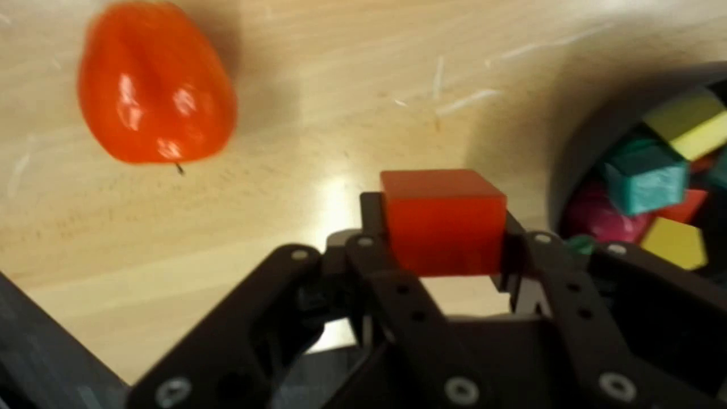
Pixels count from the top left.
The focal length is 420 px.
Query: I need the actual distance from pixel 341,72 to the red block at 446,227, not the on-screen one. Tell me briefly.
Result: They're about 163 mm apart.
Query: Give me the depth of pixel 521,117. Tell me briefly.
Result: Looks like 286 mm.
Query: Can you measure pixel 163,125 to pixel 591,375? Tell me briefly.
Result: It's about 201 mm.
